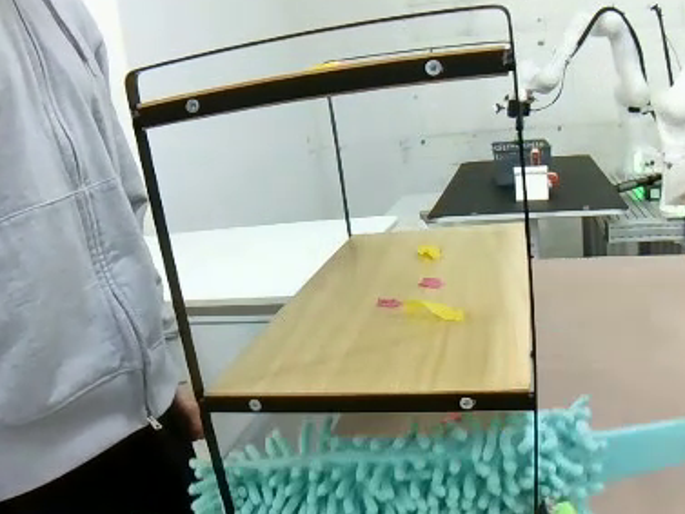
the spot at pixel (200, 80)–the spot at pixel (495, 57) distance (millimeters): 164
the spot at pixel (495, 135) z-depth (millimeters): 3500
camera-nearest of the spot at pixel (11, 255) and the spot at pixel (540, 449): spot at pixel (540, 449)
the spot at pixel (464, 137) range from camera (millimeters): 3538
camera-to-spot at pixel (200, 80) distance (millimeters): 360
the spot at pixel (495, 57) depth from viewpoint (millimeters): 297
